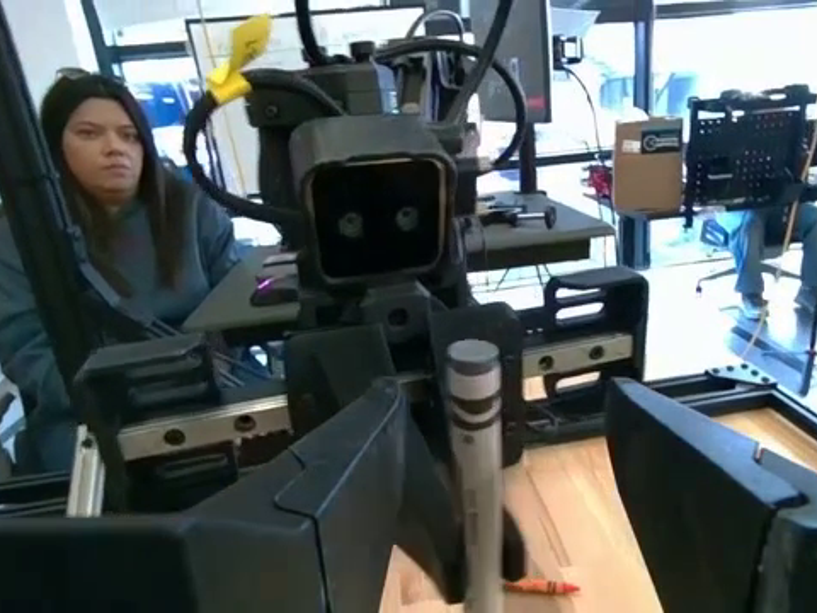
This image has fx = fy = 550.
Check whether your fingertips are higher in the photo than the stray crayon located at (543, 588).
Yes.
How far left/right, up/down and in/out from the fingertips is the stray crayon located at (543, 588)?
To bring the fingertips to the stray crayon located at (543, 588), the gripper must move 5.4cm right, 30.7cm down and 23.4cm forward.
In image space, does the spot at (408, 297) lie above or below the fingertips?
The spot at (408, 297) appears above the fingertips in the photo.
